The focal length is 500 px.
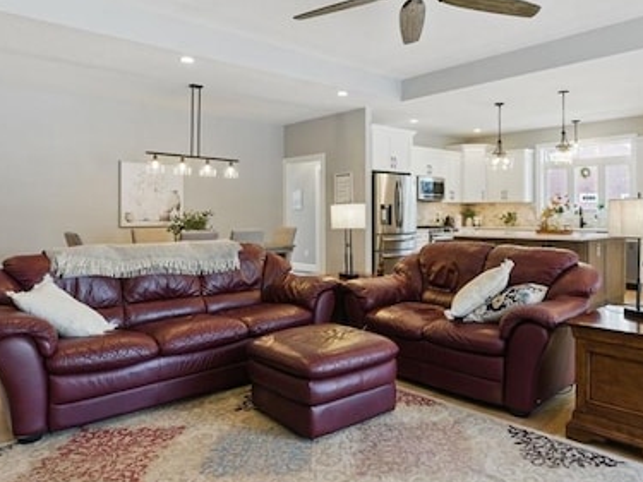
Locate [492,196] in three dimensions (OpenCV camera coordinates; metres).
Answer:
(3.19, -0.83, 9.13)

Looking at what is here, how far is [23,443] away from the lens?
2838 millimetres

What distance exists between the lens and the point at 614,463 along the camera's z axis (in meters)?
2.41

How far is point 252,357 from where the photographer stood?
10.1 feet

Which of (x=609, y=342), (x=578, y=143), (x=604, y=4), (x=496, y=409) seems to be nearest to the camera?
(x=609, y=342)

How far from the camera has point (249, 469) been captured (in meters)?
2.48

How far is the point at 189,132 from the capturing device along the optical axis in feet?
25.3

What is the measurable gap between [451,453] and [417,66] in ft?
14.9

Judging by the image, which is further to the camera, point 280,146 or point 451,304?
point 280,146

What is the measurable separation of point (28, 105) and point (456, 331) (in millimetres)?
5944

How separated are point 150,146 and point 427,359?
555cm

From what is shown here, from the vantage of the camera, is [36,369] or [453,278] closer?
[36,369]

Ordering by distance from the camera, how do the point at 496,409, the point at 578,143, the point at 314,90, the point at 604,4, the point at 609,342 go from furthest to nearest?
the point at 578,143 > the point at 314,90 > the point at 604,4 > the point at 496,409 > the point at 609,342

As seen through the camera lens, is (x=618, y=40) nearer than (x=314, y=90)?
Yes

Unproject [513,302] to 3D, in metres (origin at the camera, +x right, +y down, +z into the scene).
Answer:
(1.23, 0.39, 3.17)

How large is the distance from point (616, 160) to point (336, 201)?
14.9ft

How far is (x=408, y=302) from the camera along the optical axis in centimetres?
409

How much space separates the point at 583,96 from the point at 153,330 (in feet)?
18.7

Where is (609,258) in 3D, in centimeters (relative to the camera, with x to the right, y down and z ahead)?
(344, 20, 582)

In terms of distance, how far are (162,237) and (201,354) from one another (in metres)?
4.54

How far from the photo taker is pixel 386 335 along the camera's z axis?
3.67m

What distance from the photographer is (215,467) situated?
8.21 ft

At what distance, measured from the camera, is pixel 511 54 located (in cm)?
514
